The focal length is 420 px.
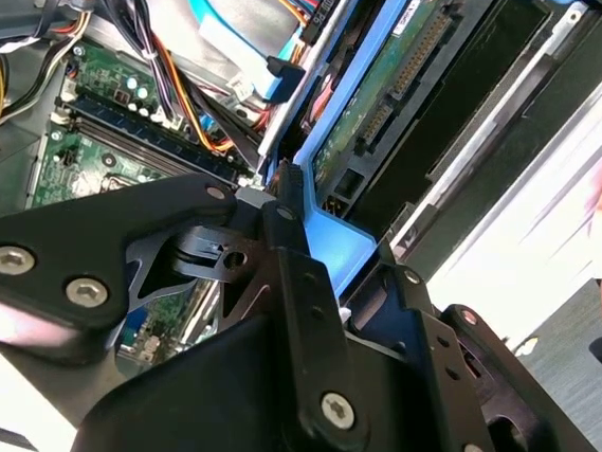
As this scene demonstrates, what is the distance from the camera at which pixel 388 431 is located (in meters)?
0.071

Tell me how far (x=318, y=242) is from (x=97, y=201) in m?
0.068

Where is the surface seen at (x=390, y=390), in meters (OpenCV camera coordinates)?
(0.017, 0.032, 0.080)

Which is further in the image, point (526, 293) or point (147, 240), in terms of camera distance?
point (526, 293)

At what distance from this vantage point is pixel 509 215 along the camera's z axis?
1.289 ft

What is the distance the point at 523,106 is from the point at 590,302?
168.1 cm

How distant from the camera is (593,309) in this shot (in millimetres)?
1530

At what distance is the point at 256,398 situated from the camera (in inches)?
2.59

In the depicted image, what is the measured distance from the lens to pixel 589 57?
162 mm

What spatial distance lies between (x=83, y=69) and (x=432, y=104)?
0.281 m

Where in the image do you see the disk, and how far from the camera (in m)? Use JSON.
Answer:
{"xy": [397, 71], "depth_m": 0.134}

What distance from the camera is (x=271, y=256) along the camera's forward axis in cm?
9.5

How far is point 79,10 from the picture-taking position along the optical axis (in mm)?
264

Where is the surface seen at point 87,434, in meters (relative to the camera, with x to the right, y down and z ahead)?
(-0.027, 0.026, 0.051)

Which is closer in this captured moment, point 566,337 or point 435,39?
point 435,39

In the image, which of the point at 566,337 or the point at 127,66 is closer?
the point at 127,66

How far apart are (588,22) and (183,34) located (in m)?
0.260

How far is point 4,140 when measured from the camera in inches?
12.58
